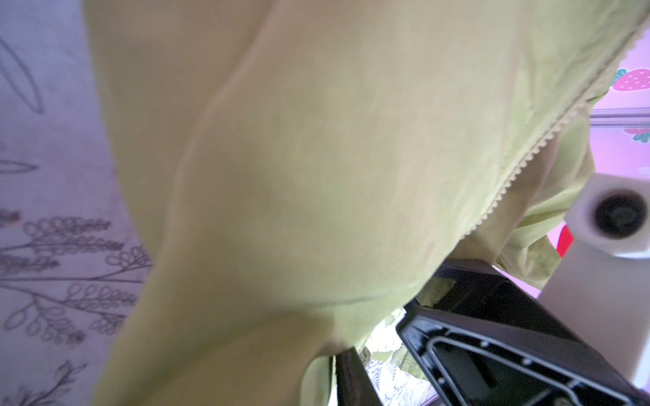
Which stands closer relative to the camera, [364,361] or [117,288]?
[117,288]

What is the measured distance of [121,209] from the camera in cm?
6.5

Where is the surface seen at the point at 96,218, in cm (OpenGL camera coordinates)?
(-6.0, -0.1, -6.2)

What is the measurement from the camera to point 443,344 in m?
0.113

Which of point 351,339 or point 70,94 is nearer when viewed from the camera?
point 70,94

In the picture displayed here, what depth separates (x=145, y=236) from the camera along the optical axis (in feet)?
0.227

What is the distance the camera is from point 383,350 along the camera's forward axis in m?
0.192

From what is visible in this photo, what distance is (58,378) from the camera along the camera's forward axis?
2.53 inches

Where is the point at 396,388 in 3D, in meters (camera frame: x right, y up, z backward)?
(0.094, -0.188, -0.260)

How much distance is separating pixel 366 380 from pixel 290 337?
3.0 cm

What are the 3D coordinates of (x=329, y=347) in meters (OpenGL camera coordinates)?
(0.005, -0.048, -0.087)

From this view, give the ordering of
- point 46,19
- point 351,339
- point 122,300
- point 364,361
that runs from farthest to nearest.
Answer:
1. point 364,361
2. point 351,339
3. point 122,300
4. point 46,19

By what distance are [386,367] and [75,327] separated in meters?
0.236

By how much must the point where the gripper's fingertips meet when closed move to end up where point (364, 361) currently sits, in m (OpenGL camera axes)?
(0.040, -0.060, -0.087)

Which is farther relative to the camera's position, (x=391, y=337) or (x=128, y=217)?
(x=391, y=337)

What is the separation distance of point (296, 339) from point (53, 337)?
0.069 meters

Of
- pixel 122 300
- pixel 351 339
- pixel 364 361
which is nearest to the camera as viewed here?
pixel 122 300

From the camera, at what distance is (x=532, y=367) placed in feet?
0.299

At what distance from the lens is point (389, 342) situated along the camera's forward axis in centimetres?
19.2

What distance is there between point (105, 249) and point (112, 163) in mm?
23

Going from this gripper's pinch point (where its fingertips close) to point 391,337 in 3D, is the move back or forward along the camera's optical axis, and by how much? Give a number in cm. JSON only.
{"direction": "forward", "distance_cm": 9.5}

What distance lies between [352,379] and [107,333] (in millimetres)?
75

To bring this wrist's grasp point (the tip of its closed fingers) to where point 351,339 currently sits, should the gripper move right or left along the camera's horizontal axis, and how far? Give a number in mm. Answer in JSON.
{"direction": "right", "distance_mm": 17}

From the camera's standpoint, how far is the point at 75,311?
64mm

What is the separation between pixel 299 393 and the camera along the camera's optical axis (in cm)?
6.6

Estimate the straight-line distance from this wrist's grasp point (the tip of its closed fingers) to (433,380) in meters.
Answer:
0.075

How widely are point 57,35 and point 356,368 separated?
109 mm
